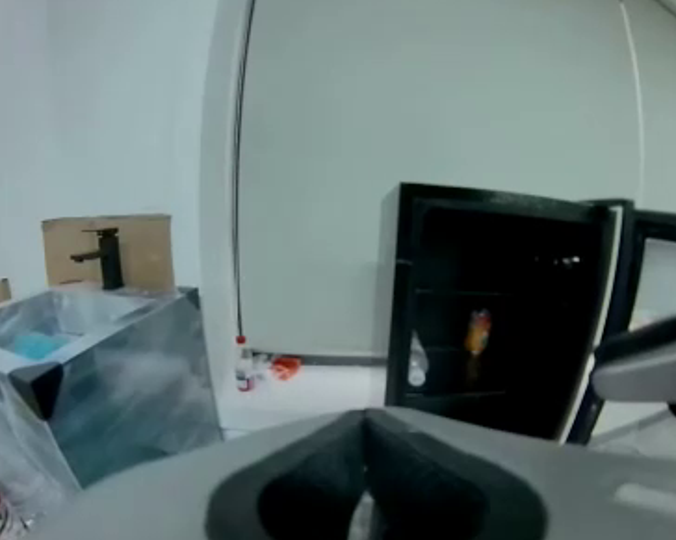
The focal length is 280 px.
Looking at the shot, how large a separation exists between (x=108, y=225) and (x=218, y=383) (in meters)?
0.603

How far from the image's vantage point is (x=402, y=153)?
876 millimetres

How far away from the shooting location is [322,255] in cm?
96.7

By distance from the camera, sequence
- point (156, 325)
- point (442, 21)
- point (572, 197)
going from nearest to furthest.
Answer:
1. point (156, 325)
2. point (442, 21)
3. point (572, 197)

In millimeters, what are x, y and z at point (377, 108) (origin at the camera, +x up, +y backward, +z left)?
(537, -844, -127)

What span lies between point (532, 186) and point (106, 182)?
1.439 metres

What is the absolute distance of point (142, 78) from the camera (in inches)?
25.33

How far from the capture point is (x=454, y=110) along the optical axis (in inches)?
32.73

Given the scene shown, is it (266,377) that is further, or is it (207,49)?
(266,377)

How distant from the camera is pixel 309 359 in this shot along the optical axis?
1123 millimetres

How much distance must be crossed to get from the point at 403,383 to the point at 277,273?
0.675 m

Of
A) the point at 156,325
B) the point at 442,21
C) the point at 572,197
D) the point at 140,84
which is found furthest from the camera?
the point at 572,197

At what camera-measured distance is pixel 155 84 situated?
648mm

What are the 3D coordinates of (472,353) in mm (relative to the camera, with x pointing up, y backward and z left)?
(-227, -686, -362)

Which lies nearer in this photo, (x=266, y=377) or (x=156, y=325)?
(x=156, y=325)

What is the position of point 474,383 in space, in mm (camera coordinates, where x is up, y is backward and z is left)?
(-267, -583, -318)

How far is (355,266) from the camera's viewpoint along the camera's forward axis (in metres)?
0.975

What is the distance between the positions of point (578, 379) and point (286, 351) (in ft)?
3.074

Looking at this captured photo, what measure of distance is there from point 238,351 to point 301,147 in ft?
2.398

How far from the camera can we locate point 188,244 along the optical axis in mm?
740

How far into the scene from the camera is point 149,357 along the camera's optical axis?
1.744ft

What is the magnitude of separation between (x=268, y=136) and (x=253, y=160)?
9.5 centimetres

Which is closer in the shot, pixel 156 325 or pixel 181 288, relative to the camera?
pixel 156 325
